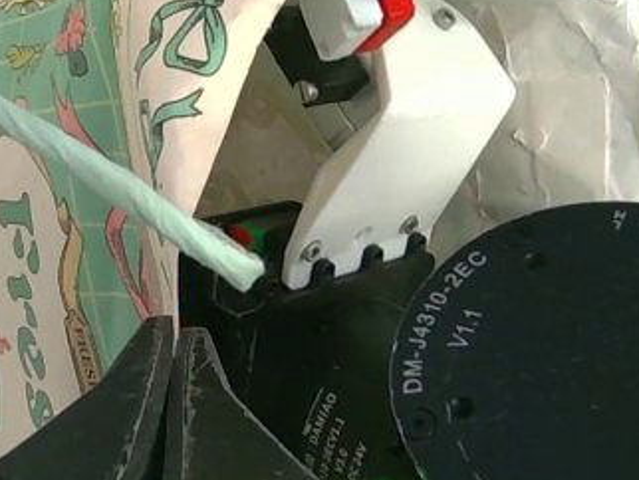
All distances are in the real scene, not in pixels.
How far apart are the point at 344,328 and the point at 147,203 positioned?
69 mm

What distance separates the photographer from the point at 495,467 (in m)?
0.132

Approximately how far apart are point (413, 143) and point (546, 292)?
4.4cm

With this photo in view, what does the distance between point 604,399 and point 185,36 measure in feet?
0.313

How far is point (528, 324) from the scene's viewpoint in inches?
5.74

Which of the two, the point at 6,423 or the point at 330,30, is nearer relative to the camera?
the point at 330,30

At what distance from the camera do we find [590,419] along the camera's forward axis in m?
0.134

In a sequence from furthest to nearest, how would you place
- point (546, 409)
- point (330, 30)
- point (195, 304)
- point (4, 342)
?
point (4, 342) → point (195, 304) → point (330, 30) → point (546, 409)

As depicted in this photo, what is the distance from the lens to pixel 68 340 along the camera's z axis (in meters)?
0.185

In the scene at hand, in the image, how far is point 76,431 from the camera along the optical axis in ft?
0.286

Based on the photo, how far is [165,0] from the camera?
5.76 inches

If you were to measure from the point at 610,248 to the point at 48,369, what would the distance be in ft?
0.443

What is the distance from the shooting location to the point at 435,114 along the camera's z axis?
6.67 inches

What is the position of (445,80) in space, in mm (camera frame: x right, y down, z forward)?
(26, -34, 170)

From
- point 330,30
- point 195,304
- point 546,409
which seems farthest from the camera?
point 195,304

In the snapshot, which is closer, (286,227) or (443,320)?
(443,320)

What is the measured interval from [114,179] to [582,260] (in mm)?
86

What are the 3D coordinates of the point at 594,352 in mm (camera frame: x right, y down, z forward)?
(46, 19, 140)

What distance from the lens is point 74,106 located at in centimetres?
16.7

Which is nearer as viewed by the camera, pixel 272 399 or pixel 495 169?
pixel 272 399

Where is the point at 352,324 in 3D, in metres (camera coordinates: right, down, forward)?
(0.007, 0.020, 0.189)

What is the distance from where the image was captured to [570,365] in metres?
0.140

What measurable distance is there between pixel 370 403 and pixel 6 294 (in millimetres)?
107
